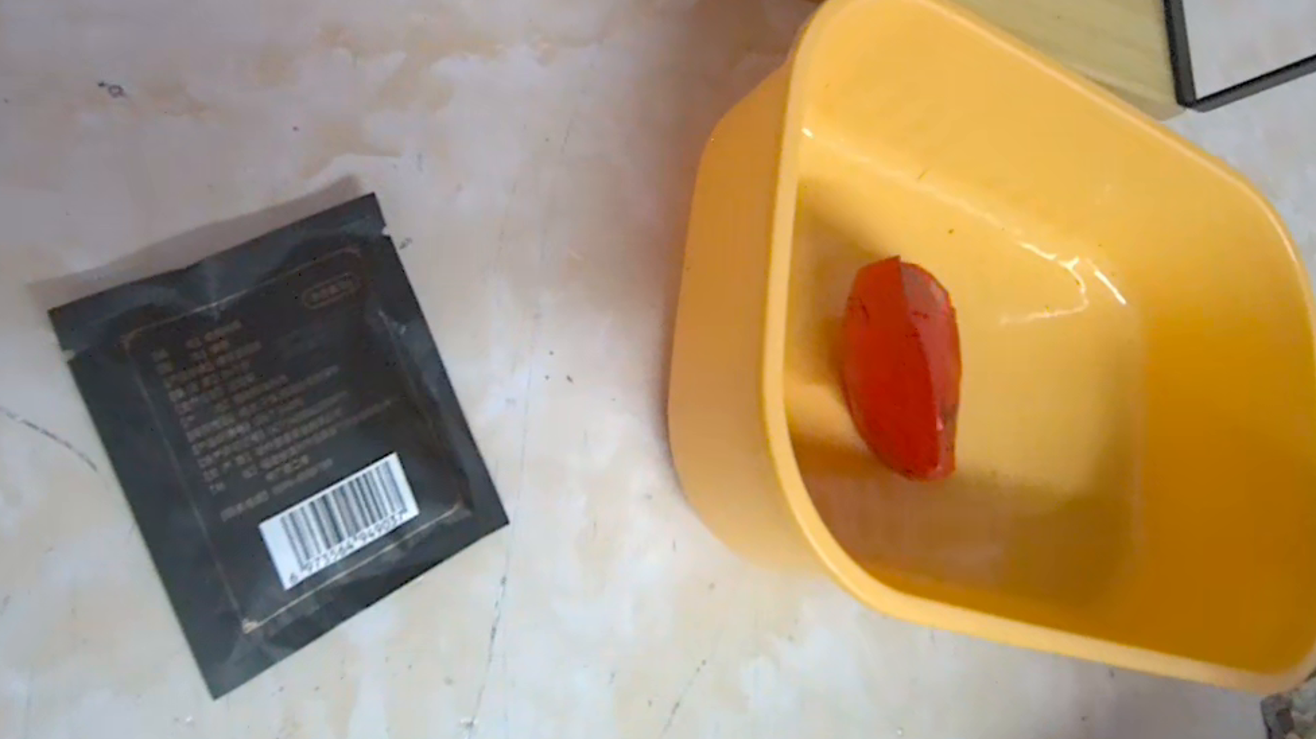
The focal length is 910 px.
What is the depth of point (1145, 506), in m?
0.36
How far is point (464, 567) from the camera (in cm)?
23.5
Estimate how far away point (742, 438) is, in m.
0.22
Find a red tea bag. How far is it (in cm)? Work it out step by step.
Position in the image: (901, 331)
Edges: (841, 368), (959, 368)
Size in the image = 959 - 841 = 118 px
Actual size ≈ 3.3 cm
Distance from the camera = focal length × actual size / size in the image = 910 × 3.3 / 118 = 25.4 cm
